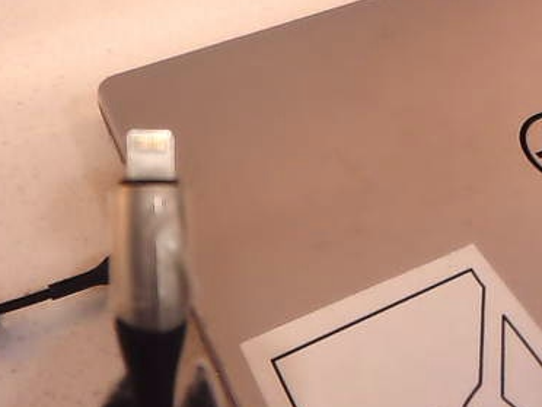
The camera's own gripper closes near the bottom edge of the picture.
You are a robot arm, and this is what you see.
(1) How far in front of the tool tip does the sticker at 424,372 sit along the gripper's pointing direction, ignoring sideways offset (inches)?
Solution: 3.0 inches.
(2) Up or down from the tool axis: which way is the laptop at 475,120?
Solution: Down.
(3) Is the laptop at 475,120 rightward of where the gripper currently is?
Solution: Yes.
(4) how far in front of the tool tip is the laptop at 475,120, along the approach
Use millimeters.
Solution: 175 millimeters.
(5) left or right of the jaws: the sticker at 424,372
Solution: Right.
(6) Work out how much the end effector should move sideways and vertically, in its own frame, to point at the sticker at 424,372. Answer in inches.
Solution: Right: 2.7 inches; down: 3.4 inches.
